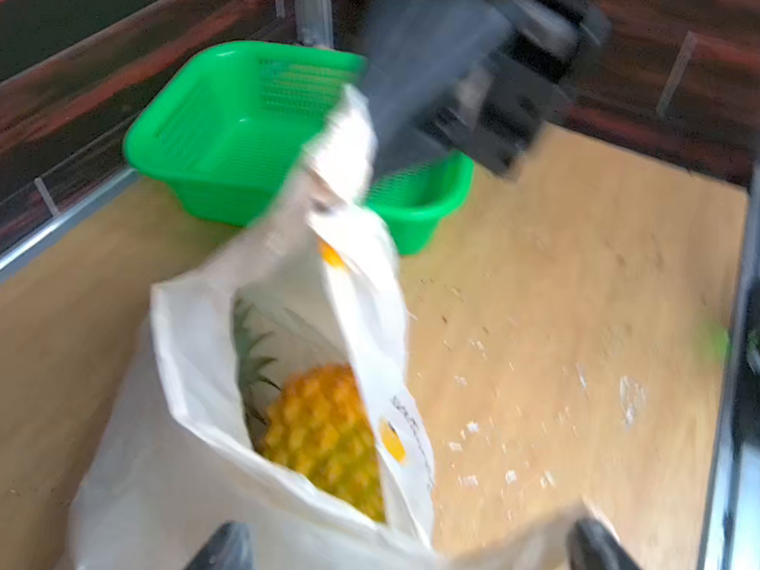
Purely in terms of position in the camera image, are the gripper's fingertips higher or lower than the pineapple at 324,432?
Lower.
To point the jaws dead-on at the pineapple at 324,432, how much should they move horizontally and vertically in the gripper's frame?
4.8 cm to the left / 16.1 cm down.
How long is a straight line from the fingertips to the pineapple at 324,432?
25.1 cm.
